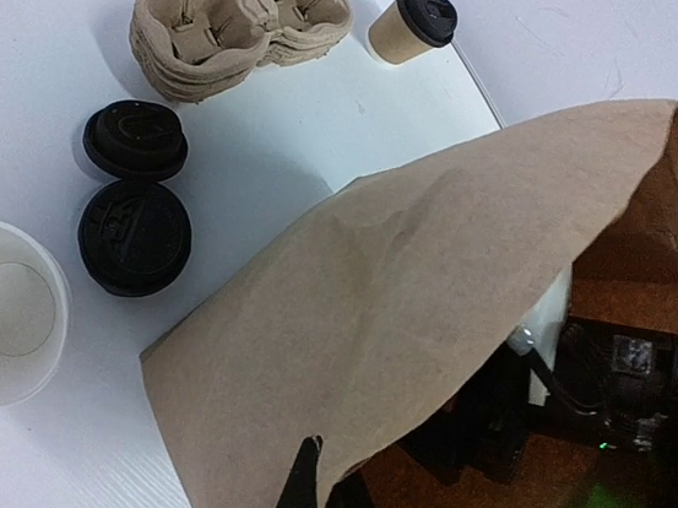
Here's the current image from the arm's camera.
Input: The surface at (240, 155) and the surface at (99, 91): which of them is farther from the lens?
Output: the surface at (240, 155)
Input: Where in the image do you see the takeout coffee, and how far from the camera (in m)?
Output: (413, 23), 0.42 m
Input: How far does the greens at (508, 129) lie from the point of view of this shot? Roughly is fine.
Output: can't see any greens
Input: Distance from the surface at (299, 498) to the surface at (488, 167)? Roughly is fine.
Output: 0.09 m
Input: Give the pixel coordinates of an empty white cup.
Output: (3, 308)
